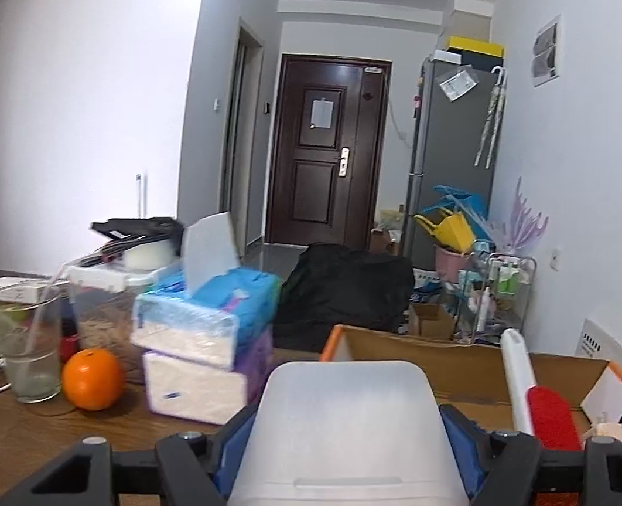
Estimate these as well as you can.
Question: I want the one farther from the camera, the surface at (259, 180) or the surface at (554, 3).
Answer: surface at (259, 180)

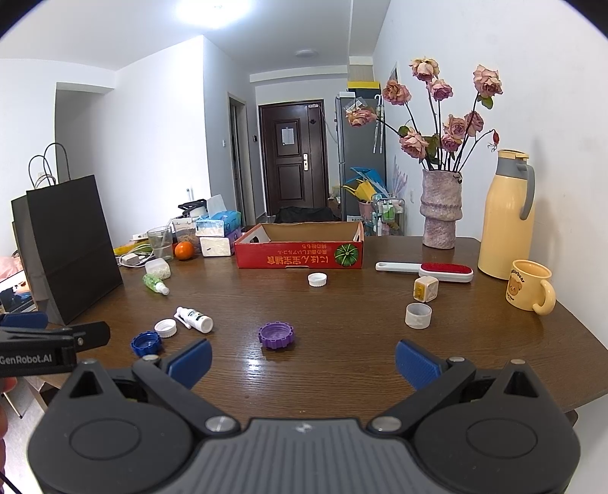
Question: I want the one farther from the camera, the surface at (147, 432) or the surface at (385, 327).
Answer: surface at (385, 327)

